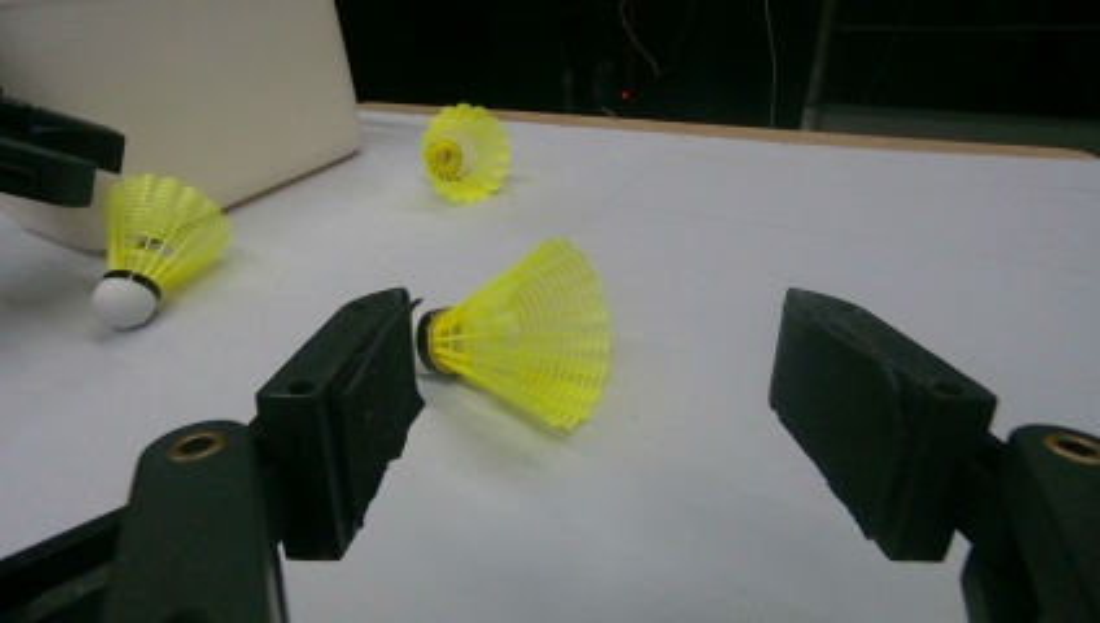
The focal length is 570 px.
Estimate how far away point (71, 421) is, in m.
0.227
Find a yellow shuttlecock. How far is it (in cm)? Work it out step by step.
Location: (520, 338)
Opposite edges: (488, 282), (575, 427)
Apparent size = √((575 − 488)² + (427 − 282)²) = 169 px
Actual size ≈ 5.9 cm
Distance = focal length × actual size / apparent size = 570 × 5.9 / 169 = 19.9 cm
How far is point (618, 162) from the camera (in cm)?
42.8
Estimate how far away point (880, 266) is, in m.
0.270
